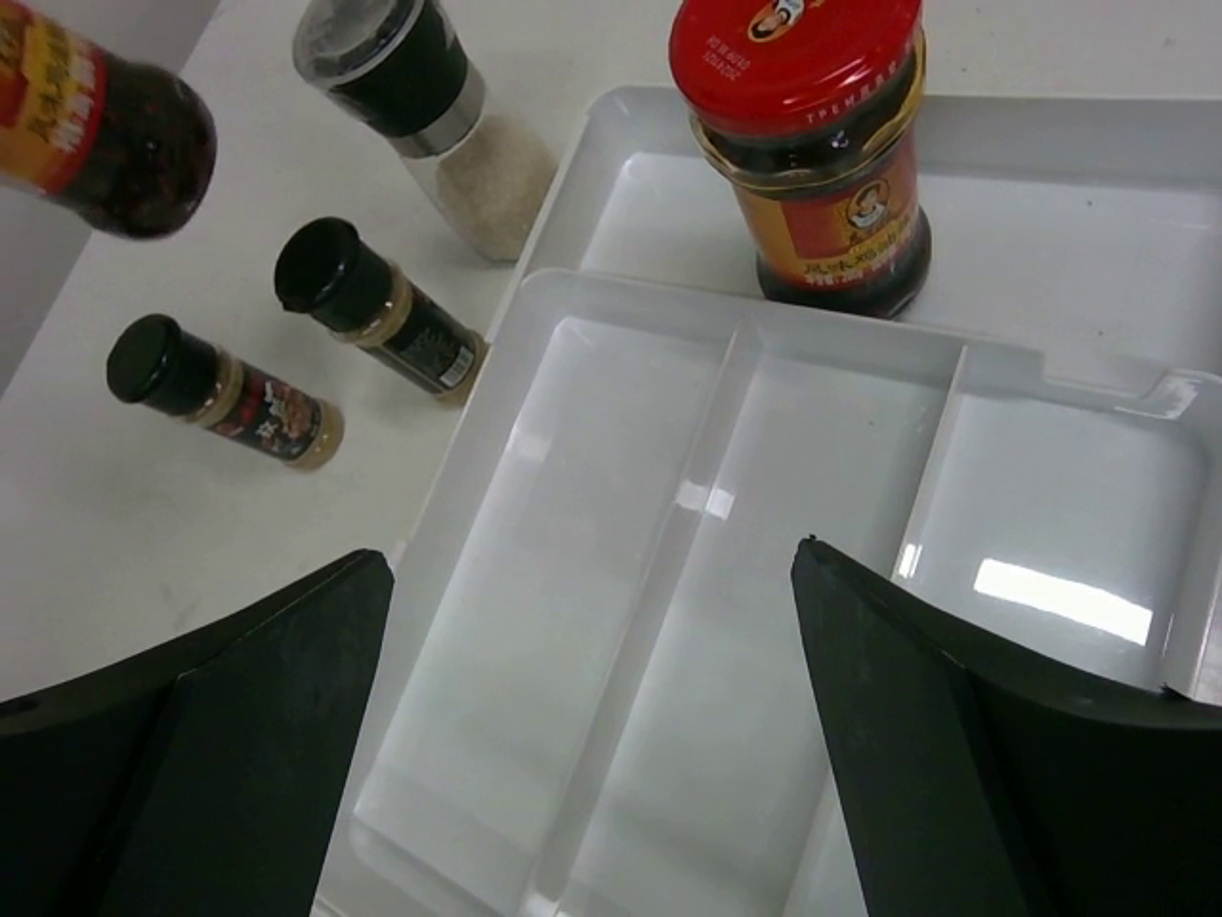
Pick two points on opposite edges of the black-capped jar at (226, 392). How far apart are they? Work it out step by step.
Real size ≈ 3.5 cm
Edges: (212, 431), (239, 360)
Size in pixels = √((239 − 212)² + (431 − 360)²) = 76 px
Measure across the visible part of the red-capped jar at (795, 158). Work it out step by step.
Real size ≈ 6.1 cm
Edges: (711, 162), (913, 154)
Size in pixels = √((913 − 711)² + (162 − 154)²) = 202 px
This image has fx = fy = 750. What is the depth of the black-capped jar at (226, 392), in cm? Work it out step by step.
Depth = focal length × real size ÷ size in pixels = 750 × 3.5 ÷ 76 = 34.5 cm
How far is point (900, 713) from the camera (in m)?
0.094
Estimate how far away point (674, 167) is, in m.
0.366
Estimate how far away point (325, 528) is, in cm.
38.5
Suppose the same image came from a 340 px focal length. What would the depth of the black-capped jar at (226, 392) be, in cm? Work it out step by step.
Depth = focal length × real size ÷ size in pixels = 340 × 3.5 ÷ 76 = 15.7 cm
